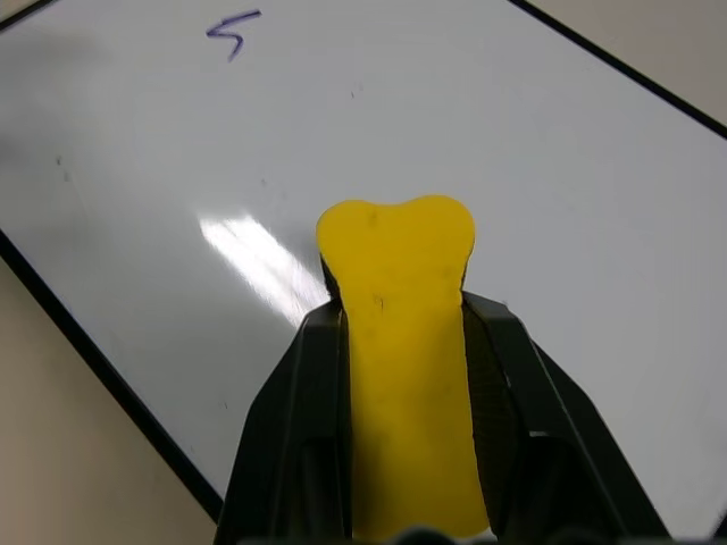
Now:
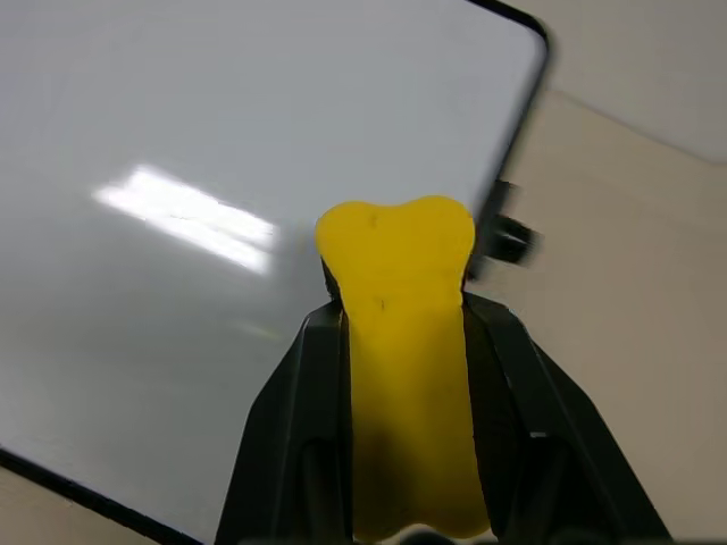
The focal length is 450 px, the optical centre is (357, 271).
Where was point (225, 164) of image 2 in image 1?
[498, 264]
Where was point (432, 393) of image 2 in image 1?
moved
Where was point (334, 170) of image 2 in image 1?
[608, 306]
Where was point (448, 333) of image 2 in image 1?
moved
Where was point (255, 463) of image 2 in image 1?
on the gripper
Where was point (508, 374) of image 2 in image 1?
on the gripper
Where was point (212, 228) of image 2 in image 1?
hidden
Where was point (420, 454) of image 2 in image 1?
moved
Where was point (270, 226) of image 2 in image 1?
hidden
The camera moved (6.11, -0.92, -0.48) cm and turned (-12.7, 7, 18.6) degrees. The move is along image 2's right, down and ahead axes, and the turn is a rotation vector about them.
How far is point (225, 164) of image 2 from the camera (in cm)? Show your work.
In image 1: (498, 264)
Lens distortion: small
With the camera's turn undone = (498, 264) rotated by (12.7, -7, -18.6) degrees = (419, 129)
Shift in x = 419 − 225 = 194 px
Pixels from centre = 419 − 357 = 62 px
Depth = (focal length × move right − pixels from centre × move ahead) ÷ shift = (450 × 6.11 − 62 × (-0.48)) ÷ 194 = (2749.5 − (-29.76)) ÷ 194 = 2779.26 ÷ 194 = 14.3 cm
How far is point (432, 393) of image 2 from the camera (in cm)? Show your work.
In image 1: it moved, so can't triangulate
Estimated depth ≈ 8.6 cm
